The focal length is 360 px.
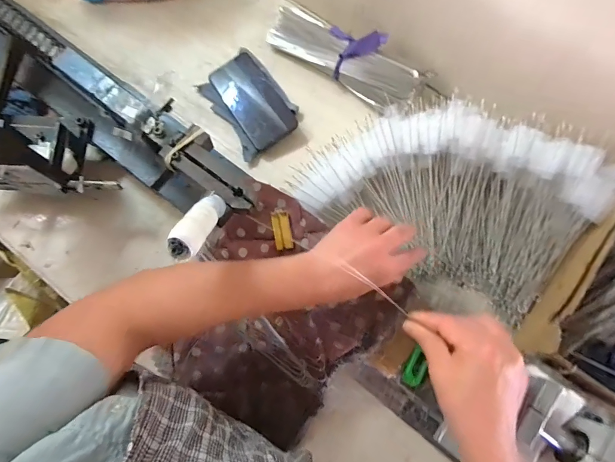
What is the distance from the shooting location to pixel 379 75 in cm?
54.8

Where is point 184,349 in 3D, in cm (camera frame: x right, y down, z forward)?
(-16.4, 15.8, 46.6)

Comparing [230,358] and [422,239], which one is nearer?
[230,358]

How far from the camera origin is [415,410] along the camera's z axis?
0.480 metres

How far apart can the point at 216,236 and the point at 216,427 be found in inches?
9.30

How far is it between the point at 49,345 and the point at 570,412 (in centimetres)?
46.3

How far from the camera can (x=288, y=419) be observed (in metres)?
0.459

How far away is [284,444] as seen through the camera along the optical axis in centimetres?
44.9

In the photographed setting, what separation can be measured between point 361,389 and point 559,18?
49.9 centimetres

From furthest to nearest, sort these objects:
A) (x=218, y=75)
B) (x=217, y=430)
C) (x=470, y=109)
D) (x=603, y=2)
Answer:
(x=218, y=75), (x=470, y=109), (x=603, y=2), (x=217, y=430)

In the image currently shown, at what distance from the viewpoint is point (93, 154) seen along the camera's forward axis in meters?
0.509

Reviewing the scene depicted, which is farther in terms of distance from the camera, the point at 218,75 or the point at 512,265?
the point at 218,75

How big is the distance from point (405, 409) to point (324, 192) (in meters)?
0.308

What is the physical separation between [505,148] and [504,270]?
16.7 cm

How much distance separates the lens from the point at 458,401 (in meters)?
0.296

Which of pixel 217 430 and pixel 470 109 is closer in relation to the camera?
pixel 217 430

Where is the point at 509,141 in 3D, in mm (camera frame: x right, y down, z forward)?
(270, -120, 500)

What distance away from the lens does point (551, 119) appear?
49.6cm

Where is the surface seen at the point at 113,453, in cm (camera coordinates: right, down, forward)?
(-12.5, 14.2, 22.1)

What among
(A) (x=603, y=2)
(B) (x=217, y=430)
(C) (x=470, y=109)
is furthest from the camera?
(C) (x=470, y=109)

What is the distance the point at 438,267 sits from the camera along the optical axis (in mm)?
522

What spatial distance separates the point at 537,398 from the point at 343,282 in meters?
0.195

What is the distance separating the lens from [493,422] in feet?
0.941
